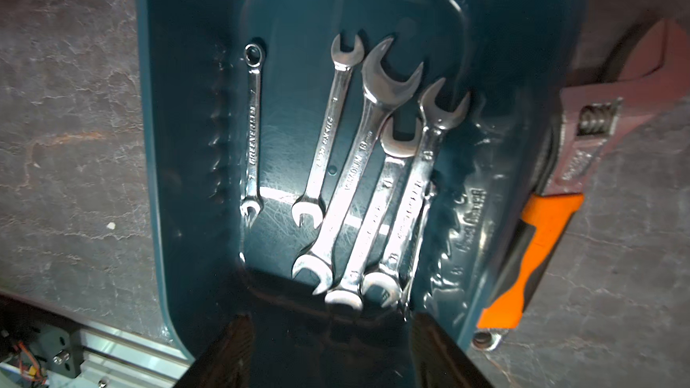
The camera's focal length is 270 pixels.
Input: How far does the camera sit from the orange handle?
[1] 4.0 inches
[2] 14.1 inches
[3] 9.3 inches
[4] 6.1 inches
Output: [4]
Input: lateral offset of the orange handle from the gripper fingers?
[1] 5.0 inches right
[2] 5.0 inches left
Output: [1]
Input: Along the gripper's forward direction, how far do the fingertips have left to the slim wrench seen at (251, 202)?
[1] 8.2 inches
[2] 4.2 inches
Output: [2]
